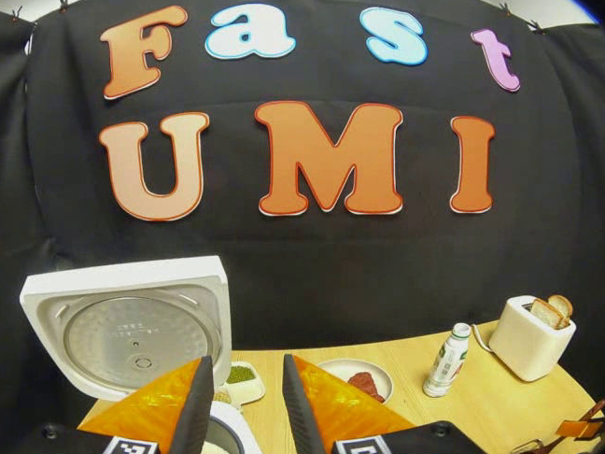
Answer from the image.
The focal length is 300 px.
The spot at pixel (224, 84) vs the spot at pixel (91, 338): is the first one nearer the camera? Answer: no
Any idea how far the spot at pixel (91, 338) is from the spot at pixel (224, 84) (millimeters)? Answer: 690mm
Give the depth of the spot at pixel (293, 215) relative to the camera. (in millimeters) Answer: 725mm
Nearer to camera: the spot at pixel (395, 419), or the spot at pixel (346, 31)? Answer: the spot at pixel (395, 419)
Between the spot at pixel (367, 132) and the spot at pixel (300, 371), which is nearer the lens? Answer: the spot at pixel (300, 371)
